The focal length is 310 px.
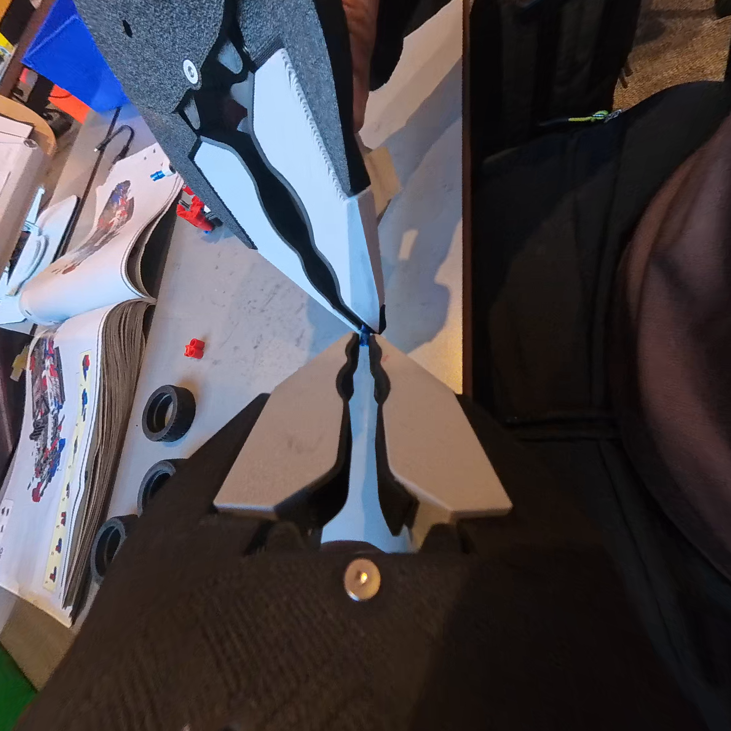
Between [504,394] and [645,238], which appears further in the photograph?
[504,394]

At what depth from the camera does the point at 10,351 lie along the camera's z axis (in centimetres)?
35.1

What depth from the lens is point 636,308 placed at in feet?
0.53

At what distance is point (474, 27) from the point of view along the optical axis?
0.60m

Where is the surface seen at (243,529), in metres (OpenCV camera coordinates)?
(-0.024, 0.032, 0.061)

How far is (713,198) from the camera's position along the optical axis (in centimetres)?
12.2

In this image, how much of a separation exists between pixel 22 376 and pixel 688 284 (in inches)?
23.18

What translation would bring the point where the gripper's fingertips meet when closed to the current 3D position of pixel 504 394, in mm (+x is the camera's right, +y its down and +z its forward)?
(101, 36, 71)

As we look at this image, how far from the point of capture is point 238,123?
12.4cm

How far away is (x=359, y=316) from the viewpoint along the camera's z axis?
0.469 feet

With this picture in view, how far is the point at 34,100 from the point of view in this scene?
1.44 meters

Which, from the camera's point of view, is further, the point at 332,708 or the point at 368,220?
the point at 368,220

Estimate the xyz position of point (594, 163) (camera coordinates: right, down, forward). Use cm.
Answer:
(17.1, -15.0, 22.9)

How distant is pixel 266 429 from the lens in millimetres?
83

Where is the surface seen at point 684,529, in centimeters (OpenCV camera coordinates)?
(16.4, 8.4, 15.8)

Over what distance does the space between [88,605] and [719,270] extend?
0.42 m

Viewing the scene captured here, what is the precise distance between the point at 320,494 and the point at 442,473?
0.093 feet

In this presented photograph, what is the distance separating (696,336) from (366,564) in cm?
16.2

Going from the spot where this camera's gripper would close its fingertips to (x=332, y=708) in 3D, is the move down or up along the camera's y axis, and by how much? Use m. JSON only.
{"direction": "down", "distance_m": 0.058}

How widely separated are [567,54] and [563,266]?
26.82 inches

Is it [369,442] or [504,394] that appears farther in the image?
[504,394]

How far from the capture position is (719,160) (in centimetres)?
12.2

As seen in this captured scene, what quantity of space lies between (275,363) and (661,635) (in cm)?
25.8

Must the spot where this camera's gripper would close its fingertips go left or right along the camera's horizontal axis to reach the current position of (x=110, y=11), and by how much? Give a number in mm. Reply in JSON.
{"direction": "left", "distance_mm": 80}

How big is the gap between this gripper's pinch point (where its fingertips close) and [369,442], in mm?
57

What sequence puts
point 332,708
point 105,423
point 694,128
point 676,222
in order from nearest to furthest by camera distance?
point 332,708, point 676,222, point 694,128, point 105,423

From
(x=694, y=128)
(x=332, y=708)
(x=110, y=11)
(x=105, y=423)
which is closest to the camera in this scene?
(x=332, y=708)
